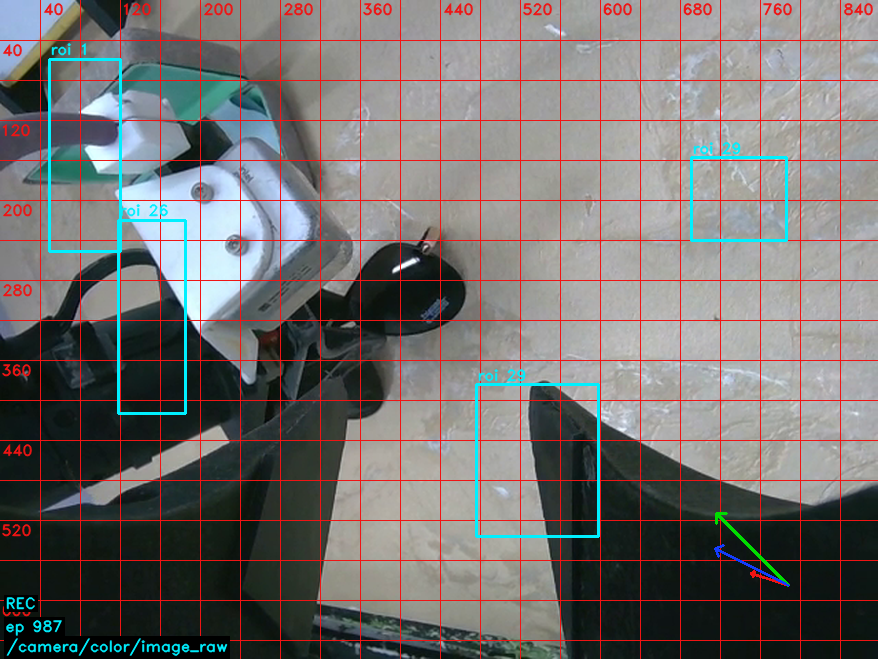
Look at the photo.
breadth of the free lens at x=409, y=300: 2.1 in
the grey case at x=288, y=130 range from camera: 12.0 in
